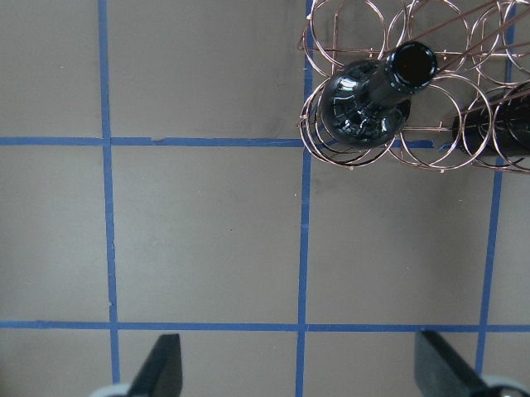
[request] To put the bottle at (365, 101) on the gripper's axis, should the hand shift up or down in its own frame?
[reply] up
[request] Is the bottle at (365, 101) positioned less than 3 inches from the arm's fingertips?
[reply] no
